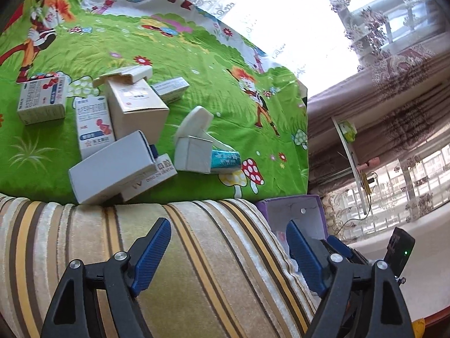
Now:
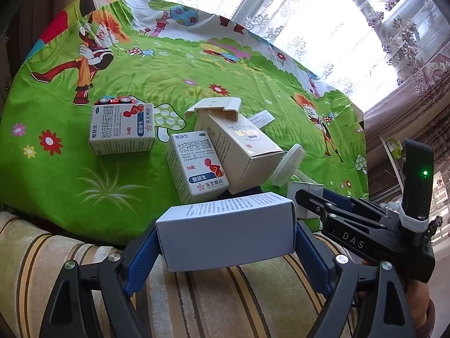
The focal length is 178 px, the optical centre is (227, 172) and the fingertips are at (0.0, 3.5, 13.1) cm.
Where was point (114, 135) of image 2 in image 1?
[34, 105]
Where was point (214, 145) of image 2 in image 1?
[110, 107]
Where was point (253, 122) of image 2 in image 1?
[159, 87]
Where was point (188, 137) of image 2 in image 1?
[88, 102]
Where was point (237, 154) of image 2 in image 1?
[118, 111]
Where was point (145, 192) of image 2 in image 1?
[55, 153]
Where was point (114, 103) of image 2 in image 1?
[39, 78]
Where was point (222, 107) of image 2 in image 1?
[120, 72]
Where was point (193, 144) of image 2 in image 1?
[91, 107]
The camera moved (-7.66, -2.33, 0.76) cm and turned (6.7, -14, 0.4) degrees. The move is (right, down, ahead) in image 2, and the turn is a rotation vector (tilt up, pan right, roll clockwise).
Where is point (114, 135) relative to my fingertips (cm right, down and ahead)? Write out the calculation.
Same point in image 1: (34, 105)
Lens distortion: too large to triangulate
Depth ≈ 14.0 cm
Right of the camera ≈ -10.6 cm
Down from the camera ≈ -3.4 cm
From the fingertips = (right, down, depth) - fingertips = (-10.6, -3.4, 14.0) - (0.0, 3.5, 13.1) = (-10.6, -6.9, 0.9) cm
Would the fingertips close on that exact spot? no
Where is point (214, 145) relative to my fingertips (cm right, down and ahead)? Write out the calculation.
Same point in image 1: (110, 107)
Lens distortion: too large to triangulate
Depth ≈ 18.8 cm
Right of the camera = (x - centre x) · depth / focal length = (214 - 227) · 18.8 / 178 = -1.4 cm
Down from the camera = (y - centre y) · depth / focal length = (145 - 172) · 18.8 / 178 = -2.9 cm
From the fingertips = (right, down, depth) - fingertips = (-1.4, -2.9, 18.8) - (0.0, 3.5, 13.1) = (-1.4, -6.4, 5.7) cm
Would the fingertips close on that exact spot? no
